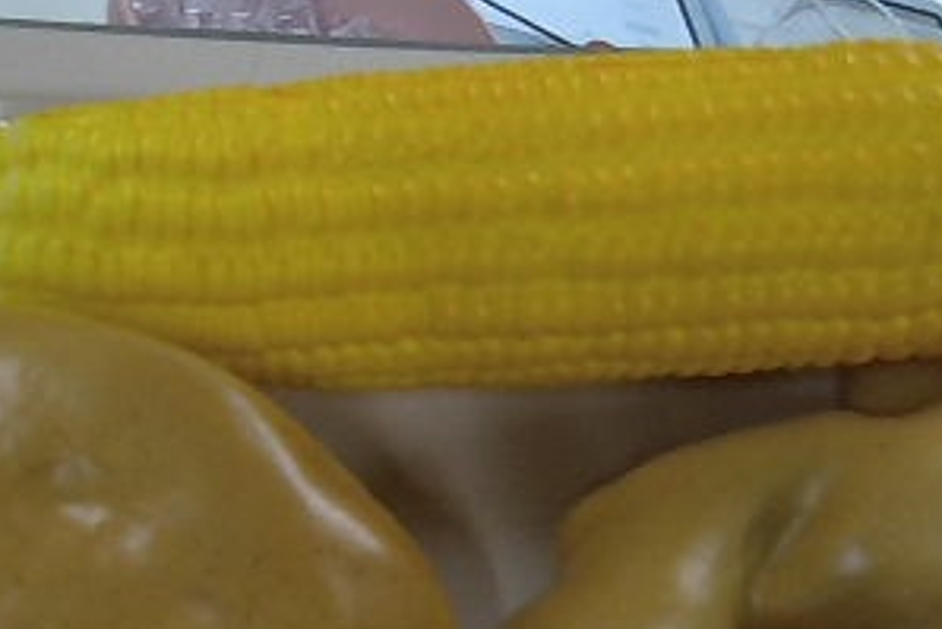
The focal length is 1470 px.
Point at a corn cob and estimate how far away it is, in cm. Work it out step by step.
Pixel: (589, 219)
Edges: (480, 65), (500, 383)
Apparent size = sqrt((500 - 480)^2 + (383 - 65)^2) = 319 px
True size ≈ 4.4 cm
Depth = focal length * true size / apparent size = 1470 * 4.4 / 319 = 20.3 cm
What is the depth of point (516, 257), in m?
0.20
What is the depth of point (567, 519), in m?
0.20
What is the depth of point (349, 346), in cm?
19.9
